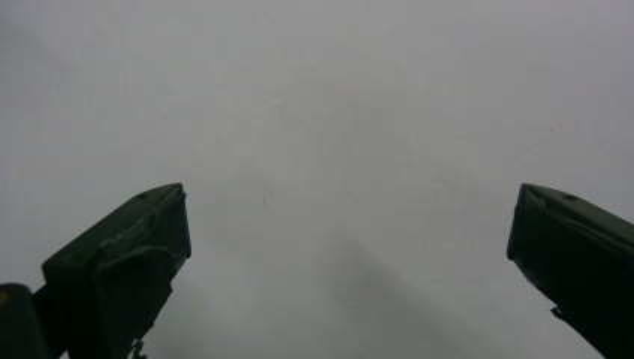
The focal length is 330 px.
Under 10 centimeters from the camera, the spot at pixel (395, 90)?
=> no
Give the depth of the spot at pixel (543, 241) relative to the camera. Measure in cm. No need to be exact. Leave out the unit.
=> 7
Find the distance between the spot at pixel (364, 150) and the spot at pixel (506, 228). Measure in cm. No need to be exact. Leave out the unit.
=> 8
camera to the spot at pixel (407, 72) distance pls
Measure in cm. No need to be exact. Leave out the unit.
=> 20
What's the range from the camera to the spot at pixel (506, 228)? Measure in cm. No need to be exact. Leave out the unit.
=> 16
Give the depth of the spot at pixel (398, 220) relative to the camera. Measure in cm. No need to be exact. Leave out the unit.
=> 16
